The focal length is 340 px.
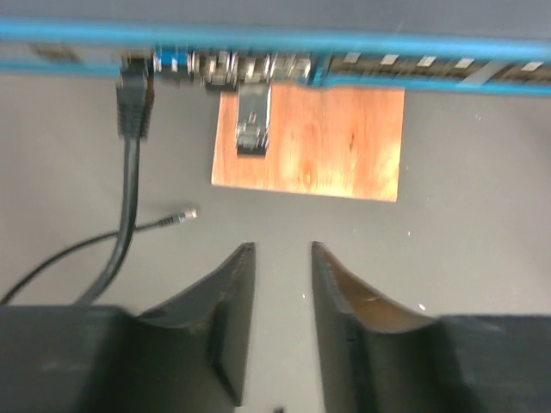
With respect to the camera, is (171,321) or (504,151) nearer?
(171,321)

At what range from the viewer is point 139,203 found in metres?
0.410

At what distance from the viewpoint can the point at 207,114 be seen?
1.363 feet

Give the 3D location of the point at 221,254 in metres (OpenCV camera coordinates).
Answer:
(-0.071, 0.057, 0.408)

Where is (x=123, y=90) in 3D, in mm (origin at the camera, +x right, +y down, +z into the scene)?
(-65, -48, 138)

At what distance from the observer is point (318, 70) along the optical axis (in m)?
0.134

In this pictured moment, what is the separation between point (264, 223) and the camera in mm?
409

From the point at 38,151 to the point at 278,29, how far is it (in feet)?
1.400

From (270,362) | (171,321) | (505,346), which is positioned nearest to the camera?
(505,346)

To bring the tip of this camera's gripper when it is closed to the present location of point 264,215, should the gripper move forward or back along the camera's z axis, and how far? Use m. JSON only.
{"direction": "forward", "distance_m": 0.260}

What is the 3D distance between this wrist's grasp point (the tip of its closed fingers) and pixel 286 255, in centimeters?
26.1

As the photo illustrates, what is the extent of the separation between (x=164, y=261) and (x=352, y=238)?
22.9 centimetres

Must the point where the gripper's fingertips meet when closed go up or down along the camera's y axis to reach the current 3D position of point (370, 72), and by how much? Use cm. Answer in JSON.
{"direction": "up", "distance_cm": 7.6}

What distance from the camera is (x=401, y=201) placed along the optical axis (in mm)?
410

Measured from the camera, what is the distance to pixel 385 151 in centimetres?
40.5

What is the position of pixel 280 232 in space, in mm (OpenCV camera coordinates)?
(0, 31, 408)

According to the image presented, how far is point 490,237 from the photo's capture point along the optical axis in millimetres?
408

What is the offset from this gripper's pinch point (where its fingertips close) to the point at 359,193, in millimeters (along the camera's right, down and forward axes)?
(94, -36, 253)

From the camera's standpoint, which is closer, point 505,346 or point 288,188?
point 505,346

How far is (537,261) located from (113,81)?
1.873ft

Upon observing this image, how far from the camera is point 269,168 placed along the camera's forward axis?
404 mm

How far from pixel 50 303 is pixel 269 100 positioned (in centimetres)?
41.6

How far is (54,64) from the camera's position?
0.493 feet

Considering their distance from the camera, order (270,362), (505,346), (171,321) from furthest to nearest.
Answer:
1. (270,362)
2. (171,321)
3. (505,346)

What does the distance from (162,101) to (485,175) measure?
1.350 ft

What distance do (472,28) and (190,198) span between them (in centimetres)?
35.0

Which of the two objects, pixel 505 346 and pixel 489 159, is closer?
pixel 505 346
